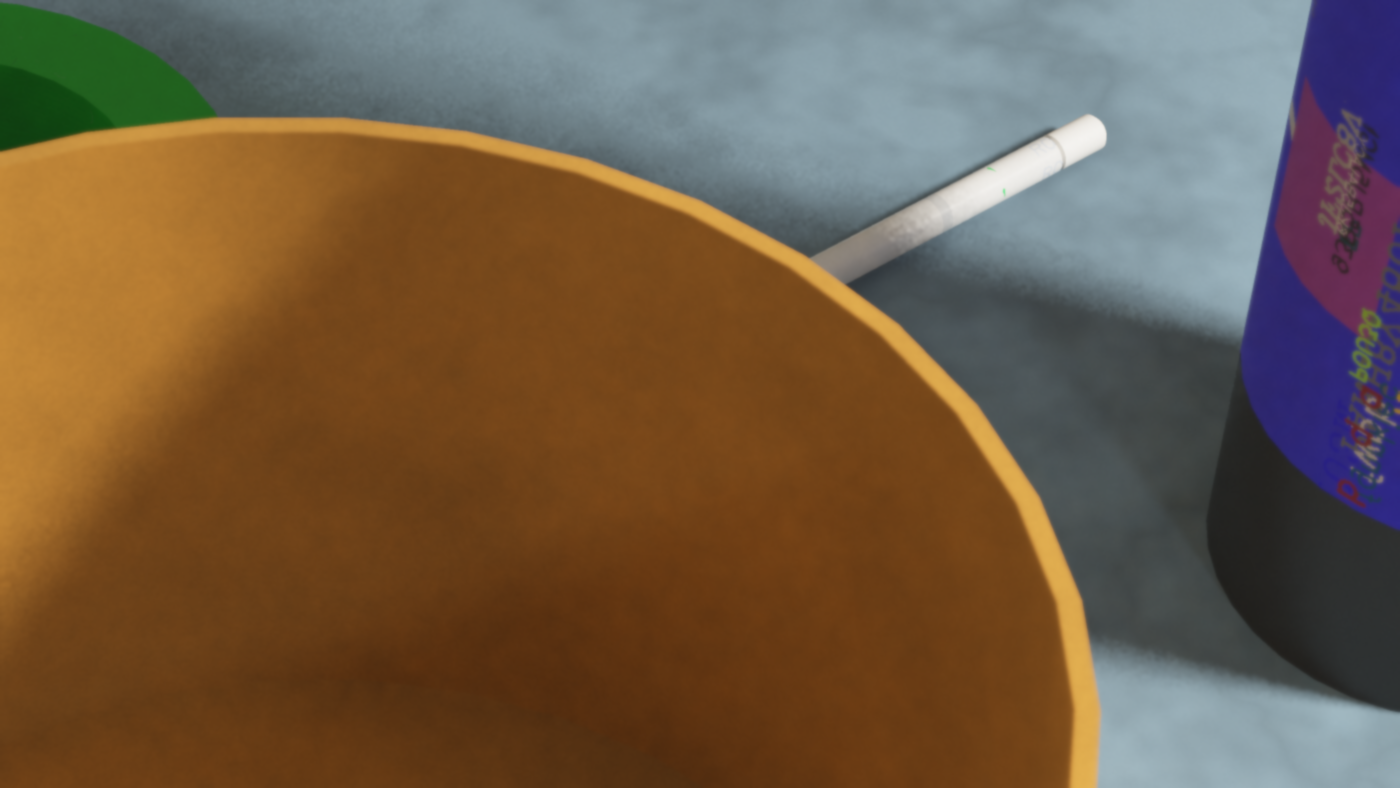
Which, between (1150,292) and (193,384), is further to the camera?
(1150,292)

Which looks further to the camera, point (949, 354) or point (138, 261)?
point (949, 354)

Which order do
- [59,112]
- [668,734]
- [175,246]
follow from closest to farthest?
[175,246] < [668,734] < [59,112]

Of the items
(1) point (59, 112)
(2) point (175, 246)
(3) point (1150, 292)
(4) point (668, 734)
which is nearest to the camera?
(2) point (175, 246)

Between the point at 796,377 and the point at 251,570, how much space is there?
10.8cm

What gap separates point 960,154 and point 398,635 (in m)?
0.170

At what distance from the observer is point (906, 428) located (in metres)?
0.444

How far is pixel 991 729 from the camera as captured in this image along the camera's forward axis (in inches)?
17.40

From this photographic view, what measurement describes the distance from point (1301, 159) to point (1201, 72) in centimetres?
16.2

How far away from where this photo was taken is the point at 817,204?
63.4cm

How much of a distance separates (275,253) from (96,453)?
0.044 m

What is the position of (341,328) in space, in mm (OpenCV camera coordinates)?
(-52, -9, 490)

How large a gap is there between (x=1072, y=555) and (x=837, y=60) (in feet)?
0.446

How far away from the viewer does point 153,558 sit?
51.7 centimetres

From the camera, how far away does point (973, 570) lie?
0.438m

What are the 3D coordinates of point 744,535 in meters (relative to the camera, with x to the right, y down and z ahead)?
(0.006, 0.020, 0.487)

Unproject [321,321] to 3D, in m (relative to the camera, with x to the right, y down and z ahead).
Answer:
(-0.055, -0.010, 0.489)

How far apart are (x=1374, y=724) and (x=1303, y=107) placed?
0.350 ft

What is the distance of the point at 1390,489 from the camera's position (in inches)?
20.45

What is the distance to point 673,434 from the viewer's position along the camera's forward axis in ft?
1.590

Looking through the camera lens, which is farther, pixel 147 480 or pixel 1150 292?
pixel 1150 292

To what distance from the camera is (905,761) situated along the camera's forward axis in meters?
0.477

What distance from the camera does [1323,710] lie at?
549 mm
